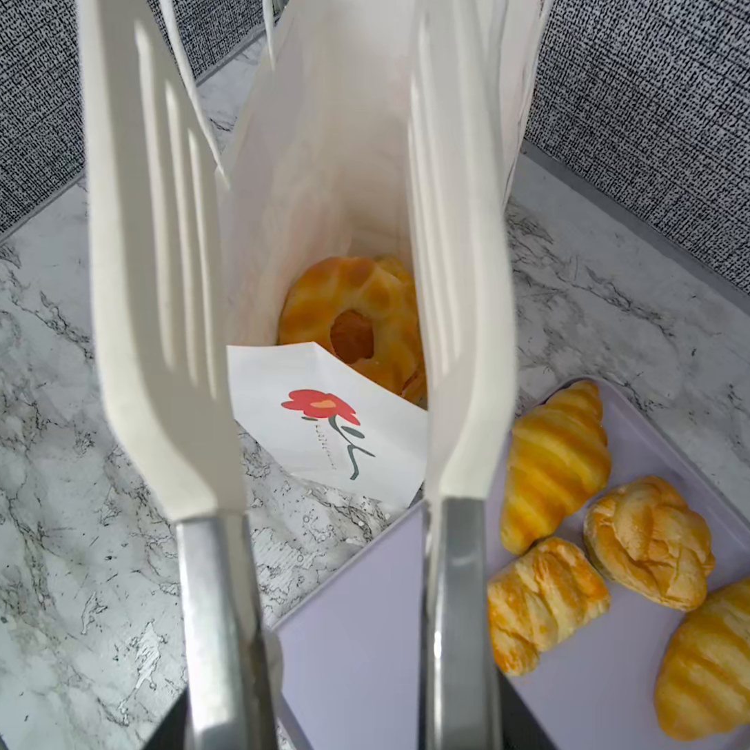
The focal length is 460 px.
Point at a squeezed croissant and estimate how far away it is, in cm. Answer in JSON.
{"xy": [558, 449], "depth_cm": 36.1}
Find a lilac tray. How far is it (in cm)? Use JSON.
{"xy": [351, 630], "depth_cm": 37.5}
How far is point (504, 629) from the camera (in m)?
0.33
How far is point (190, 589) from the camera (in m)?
0.07
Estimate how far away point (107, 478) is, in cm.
42.7
